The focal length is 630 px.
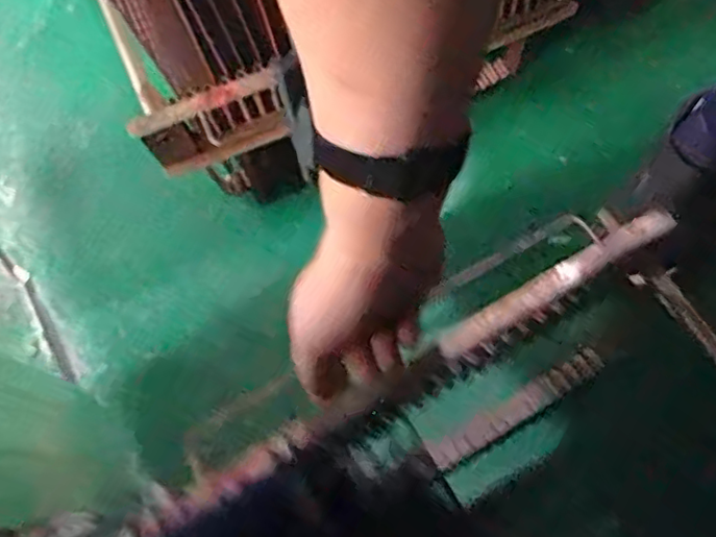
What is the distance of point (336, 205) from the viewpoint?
318 millimetres

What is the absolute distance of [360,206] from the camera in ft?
1.016

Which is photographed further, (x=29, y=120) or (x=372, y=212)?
(x=29, y=120)

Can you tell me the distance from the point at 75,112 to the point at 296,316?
1.696 feet

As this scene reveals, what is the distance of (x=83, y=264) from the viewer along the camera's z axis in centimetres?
68.6

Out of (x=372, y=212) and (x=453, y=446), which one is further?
(x=453, y=446)

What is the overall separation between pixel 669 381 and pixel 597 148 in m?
0.241

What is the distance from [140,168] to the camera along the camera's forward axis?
2.354 feet

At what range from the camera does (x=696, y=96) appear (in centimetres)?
56.7

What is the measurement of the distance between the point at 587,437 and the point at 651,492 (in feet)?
0.243

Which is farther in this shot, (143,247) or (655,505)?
(143,247)

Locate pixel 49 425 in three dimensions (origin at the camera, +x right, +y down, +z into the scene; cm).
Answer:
(-28.1, 14.5, 61.9)

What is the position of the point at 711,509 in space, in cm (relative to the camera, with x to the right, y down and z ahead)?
(26.5, 18.0, 44.6)

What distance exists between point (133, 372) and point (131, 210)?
0.578ft

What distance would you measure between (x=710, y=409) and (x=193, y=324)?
48.9 centimetres

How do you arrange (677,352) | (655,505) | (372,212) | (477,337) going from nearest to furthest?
1. (372,212)
2. (477,337)
3. (655,505)
4. (677,352)

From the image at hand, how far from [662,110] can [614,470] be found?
0.345m

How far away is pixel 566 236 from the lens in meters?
0.420

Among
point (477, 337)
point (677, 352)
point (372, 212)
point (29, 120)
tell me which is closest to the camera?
point (372, 212)

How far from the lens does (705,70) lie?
22.15 inches

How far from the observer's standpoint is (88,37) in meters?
0.772

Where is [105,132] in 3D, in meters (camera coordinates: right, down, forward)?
(-0.276, -0.151, 0.734)

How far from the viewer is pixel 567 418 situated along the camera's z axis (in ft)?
1.864
